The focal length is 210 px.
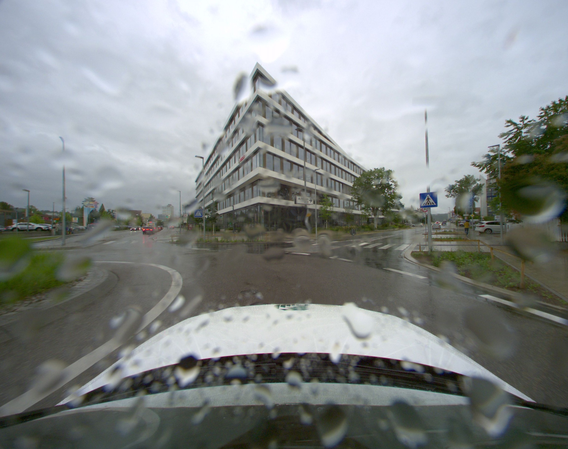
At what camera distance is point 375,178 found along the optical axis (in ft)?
143

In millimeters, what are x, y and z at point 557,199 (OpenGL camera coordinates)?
(12107, 1053, -9538)

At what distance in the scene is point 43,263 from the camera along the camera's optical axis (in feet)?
15.9

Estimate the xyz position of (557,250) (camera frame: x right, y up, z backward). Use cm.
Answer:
(1276, -125, -1006)

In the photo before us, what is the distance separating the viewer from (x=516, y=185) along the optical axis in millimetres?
11330

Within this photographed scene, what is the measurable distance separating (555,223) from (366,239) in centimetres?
1245

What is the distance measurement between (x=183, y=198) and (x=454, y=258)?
797 inches

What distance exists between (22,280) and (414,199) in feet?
43.9

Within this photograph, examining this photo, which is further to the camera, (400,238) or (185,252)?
(185,252)

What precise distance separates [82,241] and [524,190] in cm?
3455

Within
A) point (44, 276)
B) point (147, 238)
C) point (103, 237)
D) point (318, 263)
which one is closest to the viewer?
point (44, 276)

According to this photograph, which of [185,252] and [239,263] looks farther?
[185,252]

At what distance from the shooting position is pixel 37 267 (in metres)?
4.56

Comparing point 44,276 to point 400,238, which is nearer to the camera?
point 44,276

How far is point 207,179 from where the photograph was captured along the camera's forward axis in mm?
20378

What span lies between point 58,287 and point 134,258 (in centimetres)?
636

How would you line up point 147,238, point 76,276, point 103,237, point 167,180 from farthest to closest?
1. point 147,238
2. point 103,237
3. point 167,180
4. point 76,276

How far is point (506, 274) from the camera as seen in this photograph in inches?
242

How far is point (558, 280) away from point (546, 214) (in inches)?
431

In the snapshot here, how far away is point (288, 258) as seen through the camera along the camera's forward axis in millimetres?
9754

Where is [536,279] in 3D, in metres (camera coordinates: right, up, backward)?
(6.48, -1.44, -5.55)

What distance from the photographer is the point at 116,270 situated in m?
7.31

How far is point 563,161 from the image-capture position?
9577 mm
